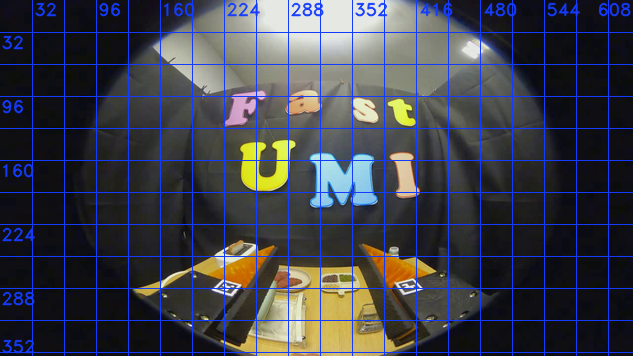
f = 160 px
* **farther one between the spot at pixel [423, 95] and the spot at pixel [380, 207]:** spot at pixel [423, 95]
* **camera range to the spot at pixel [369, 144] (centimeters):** 85.1
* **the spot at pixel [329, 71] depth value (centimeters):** 151.6
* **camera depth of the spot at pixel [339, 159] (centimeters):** 82.6
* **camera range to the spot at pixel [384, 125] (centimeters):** 88.0
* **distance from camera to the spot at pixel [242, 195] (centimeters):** 77.3
